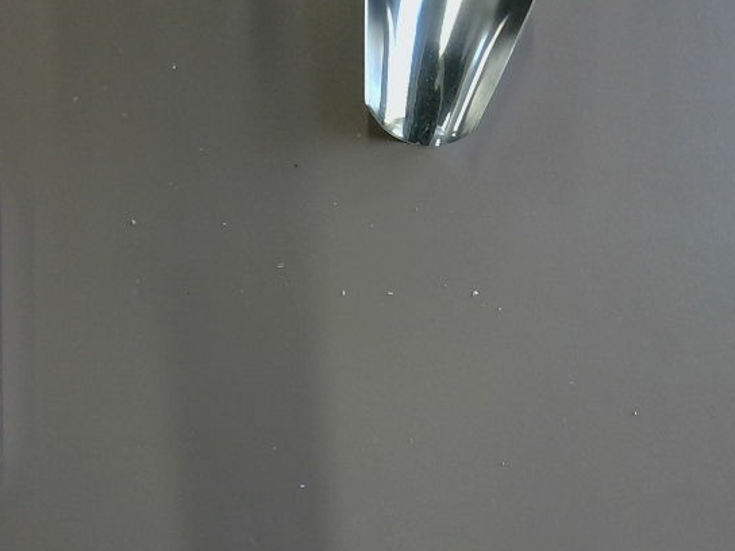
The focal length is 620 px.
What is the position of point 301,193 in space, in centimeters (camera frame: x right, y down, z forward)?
(-4.0, -5.1, 38.6)

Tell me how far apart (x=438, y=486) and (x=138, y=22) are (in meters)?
0.343

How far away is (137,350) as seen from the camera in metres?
0.395

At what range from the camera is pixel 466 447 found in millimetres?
386

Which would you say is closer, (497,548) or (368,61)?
(368,61)

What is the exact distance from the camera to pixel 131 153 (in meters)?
0.391

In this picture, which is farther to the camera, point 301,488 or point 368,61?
point 301,488

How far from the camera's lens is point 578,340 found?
38.0 cm

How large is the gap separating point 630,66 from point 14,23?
382 mm

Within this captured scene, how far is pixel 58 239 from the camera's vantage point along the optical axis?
39.6 cm

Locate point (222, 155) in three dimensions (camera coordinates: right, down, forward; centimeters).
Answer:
(-9.0, -7.4, 38.8)

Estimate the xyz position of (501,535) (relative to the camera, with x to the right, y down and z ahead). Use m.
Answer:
(0.083, 0.160, 0.386)

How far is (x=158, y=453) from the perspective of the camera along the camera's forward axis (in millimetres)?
397

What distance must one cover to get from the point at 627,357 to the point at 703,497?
0.098 meters

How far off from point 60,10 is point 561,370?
38.3 cm

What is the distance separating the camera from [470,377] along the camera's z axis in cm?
38.4

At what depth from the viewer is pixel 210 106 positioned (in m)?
0.387

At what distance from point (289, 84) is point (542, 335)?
21.9 centimetres

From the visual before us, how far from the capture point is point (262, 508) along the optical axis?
394 millimetres

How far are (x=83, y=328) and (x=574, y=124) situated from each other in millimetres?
329
